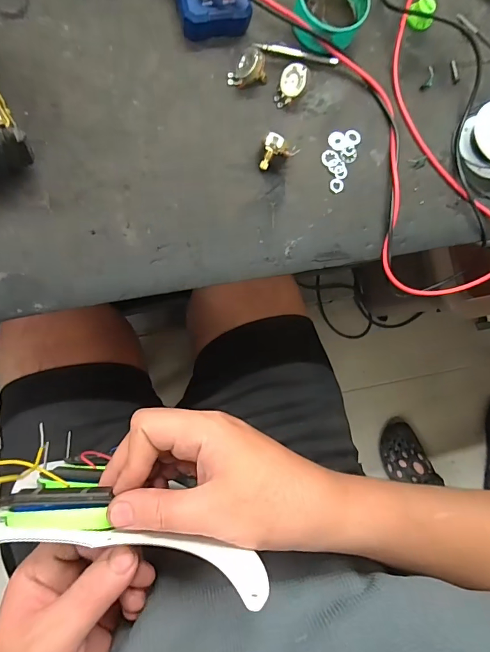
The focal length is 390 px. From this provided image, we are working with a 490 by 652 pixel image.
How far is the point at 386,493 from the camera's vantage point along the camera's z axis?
0.265 m

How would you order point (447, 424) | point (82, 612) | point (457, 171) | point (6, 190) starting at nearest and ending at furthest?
point (82, 612)
point (6, 190)
point (457, 171)
point (447, 424)

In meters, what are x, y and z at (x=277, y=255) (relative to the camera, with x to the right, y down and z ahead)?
(0.027, -0.059, 0.330)

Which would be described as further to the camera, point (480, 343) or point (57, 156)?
point (480, 343)

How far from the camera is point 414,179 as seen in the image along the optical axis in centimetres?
35.9

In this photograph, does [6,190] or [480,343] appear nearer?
[6,190]

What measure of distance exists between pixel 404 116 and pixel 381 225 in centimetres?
10.4

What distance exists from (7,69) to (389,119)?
32.0cm

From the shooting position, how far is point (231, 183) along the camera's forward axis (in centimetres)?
32.5

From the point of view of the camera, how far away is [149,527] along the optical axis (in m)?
0.231

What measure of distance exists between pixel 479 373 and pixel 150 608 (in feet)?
4.133

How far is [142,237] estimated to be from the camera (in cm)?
30.9

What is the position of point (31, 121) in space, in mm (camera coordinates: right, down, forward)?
(-167, -160, 298)

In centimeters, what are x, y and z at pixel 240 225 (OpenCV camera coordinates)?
(-0.4, -8.3, 32.4)

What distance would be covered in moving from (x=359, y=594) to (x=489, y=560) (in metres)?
0.094

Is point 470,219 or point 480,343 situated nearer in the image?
point 470,219

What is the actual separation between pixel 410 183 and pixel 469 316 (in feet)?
3.289

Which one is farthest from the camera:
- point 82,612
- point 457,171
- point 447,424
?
point 447,424

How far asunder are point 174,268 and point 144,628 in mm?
249

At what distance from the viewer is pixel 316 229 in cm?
33.8

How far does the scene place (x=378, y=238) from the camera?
347mm

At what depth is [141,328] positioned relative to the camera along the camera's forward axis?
1.042m

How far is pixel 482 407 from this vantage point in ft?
3.962
